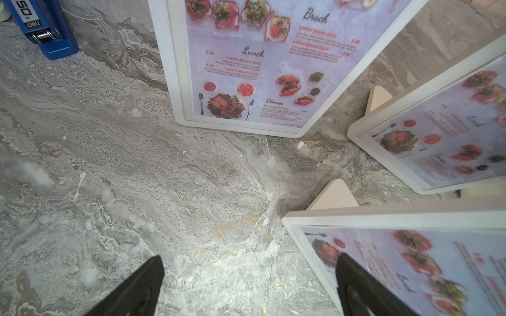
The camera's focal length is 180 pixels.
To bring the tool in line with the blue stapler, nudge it left.
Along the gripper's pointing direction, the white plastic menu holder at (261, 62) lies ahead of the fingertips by 9.8 cm.
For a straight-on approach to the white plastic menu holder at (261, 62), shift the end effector 1.0 cm right and 9.1 cm up.
